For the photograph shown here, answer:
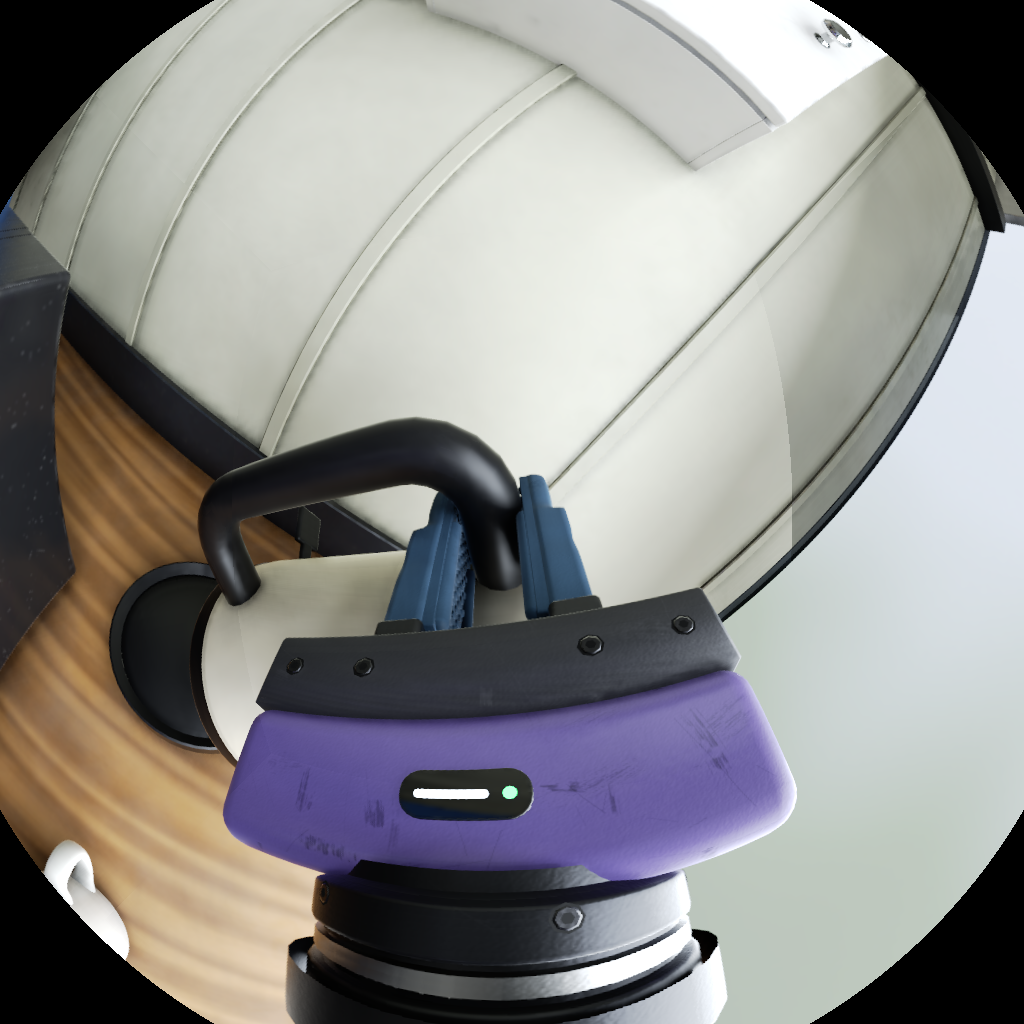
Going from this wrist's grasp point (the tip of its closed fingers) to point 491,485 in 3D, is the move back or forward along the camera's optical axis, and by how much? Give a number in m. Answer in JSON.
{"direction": "back", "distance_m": 0.036}

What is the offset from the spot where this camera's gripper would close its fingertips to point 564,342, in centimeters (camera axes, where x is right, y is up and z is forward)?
(5.8, 16.1, 15.9)

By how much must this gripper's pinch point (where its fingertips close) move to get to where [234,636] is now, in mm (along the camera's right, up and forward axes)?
(-127, -61, -24)

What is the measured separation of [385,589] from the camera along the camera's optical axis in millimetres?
145

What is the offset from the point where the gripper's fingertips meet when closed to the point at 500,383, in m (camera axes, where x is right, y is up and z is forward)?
(-0.004, 0.124, 0.178)

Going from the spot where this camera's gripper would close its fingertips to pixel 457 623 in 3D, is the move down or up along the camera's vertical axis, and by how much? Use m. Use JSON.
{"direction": "down", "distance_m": 0.035}

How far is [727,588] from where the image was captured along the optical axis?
495 millimetres

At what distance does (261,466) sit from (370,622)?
0.249ft

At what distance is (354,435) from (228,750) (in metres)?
0.179

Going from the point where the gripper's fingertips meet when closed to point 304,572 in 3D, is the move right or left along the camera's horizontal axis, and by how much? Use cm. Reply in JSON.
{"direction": "left", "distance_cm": 10.0}

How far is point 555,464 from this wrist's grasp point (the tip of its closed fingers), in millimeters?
236

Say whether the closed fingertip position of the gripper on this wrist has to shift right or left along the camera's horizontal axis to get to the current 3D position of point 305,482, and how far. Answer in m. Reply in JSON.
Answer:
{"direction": "left", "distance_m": 0.065}

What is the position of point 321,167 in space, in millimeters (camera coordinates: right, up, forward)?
(-187, 339, 196)

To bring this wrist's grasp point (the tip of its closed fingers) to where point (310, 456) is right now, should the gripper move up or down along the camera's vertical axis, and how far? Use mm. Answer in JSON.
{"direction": "up", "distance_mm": 18}

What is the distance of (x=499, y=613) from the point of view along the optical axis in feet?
0.434

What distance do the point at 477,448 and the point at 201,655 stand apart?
176mm

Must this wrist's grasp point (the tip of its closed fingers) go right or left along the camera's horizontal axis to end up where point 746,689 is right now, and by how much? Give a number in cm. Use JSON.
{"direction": "right", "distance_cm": 4.5}

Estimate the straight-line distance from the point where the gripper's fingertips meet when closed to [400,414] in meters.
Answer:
0.237

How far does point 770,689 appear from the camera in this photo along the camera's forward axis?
0.394 metres

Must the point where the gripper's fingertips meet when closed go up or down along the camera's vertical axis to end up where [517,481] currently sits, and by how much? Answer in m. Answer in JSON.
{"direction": "up", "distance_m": 0.032}
